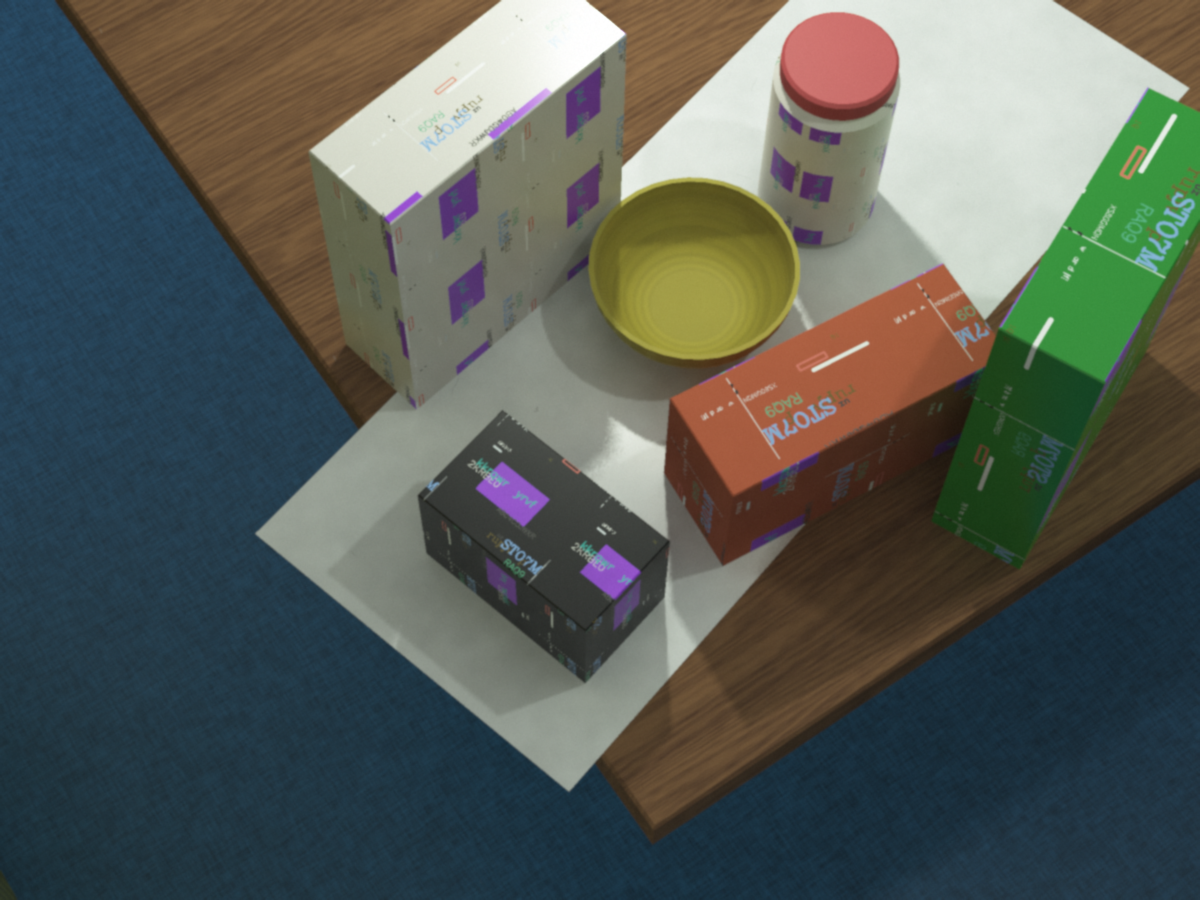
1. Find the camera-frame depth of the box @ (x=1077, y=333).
approximately 1.04 metres
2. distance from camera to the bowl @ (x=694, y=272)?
approximately 1.31 metres
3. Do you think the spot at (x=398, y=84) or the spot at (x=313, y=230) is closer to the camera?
the spot at (x=398, y=84)
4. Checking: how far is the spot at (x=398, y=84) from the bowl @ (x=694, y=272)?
approximately 0.25 metres
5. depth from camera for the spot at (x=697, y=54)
approximately 1.38 metres
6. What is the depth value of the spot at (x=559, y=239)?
approximately 1.26 metres
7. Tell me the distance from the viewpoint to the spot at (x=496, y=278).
approximately 1.23 metres
